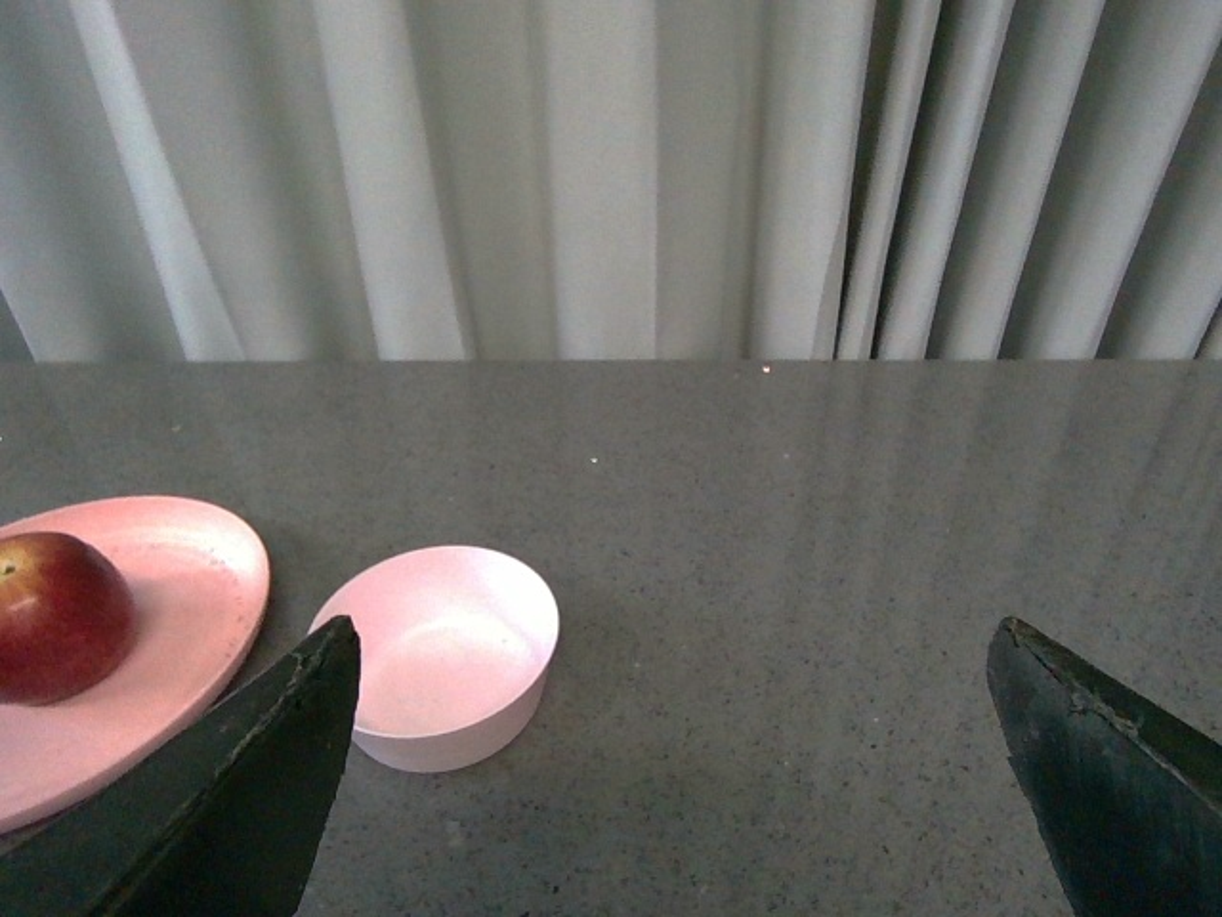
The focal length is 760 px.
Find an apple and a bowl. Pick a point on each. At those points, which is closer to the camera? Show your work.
Apple: at (65, 600), depth ≈ 35.9 cm
Bowl: at (455, 621), depth ≈ 41.8 cm
Comparison: 35.9 < 41.8
Closer: apple
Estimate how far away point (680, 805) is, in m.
0.34
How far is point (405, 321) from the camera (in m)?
0.69
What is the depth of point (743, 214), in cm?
65.2
